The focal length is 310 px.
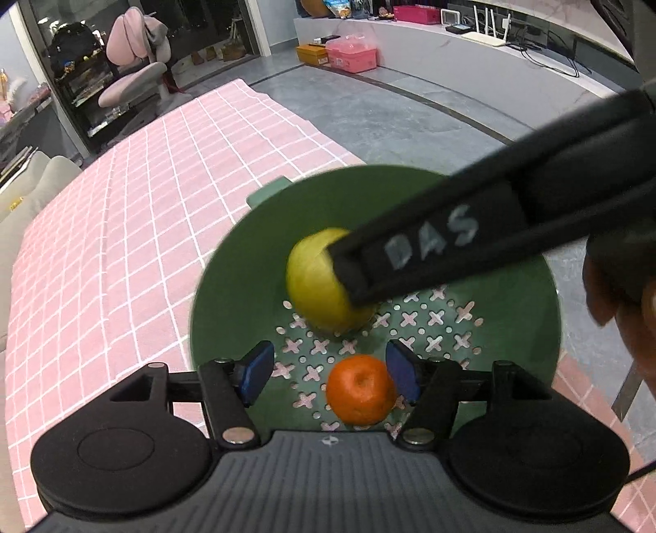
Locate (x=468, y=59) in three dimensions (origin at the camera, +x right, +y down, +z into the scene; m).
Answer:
(0.622, -0.987, 1.030)

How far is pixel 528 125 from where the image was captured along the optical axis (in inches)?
39.67

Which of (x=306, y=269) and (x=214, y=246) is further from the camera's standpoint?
(x=214, y=246)

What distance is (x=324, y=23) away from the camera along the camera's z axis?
5.284 ft

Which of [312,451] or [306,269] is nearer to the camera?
[312,451]

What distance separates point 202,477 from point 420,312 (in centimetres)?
19.9

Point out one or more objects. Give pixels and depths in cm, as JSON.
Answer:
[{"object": "green colander", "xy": [229, 287], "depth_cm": 18.9}, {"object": "orange", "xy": [361, 389], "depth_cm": 15.7}]

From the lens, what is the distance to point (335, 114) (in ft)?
4.015

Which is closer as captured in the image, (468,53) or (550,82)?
(550,82)

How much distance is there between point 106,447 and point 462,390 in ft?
0.330

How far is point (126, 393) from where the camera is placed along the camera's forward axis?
7.3cm

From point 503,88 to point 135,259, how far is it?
4.709 ft

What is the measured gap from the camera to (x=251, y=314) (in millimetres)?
201

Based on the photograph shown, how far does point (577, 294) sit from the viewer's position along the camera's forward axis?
601mm

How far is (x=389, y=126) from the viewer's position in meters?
1.099

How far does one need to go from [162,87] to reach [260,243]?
6.893 feet

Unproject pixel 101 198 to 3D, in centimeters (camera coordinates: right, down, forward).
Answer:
(-41.0, -13.9, 41.8)

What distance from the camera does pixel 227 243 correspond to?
0.617ft
